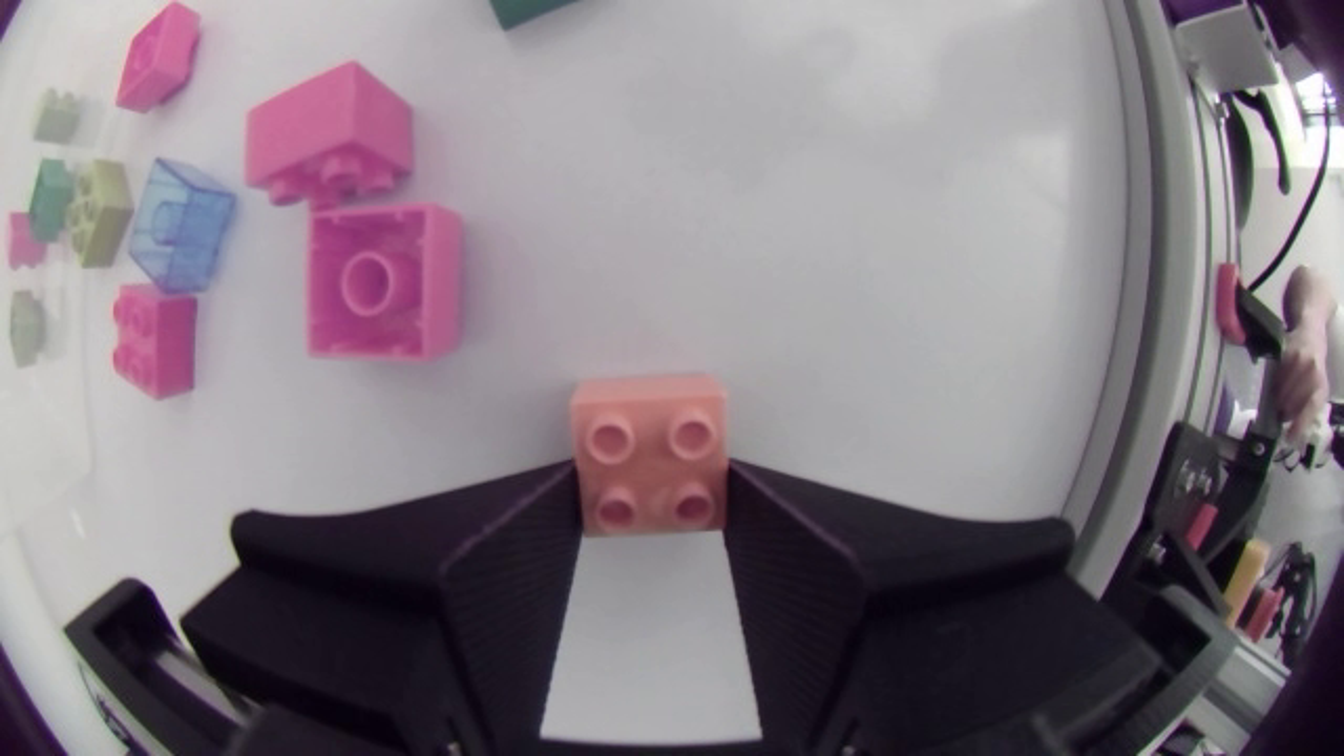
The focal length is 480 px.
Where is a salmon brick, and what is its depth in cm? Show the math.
Pixel: (654, 429)
Edges: (573, 457), (724, 451)
Size in the image = sqrt((724 - 573)**2 + (457 - 451)**2) = 151 px
Actual size ~ 2.9 cm
Distance = focal length * actual size / size in the image = 480 * 2.9 / 151 = 9.2 cm
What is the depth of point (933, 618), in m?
0.04
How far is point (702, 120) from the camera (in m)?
0.11
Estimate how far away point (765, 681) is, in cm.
6.5
